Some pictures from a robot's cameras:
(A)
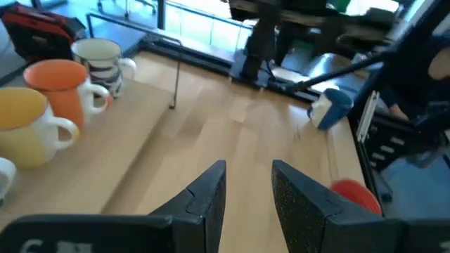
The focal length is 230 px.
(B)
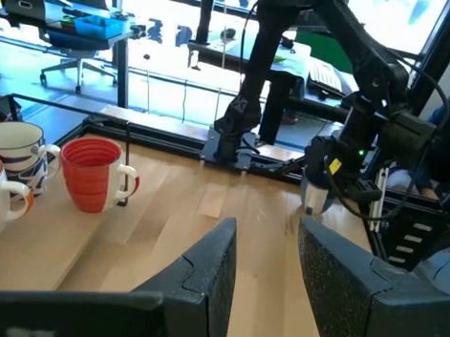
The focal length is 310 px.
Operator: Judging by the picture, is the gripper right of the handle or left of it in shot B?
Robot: right
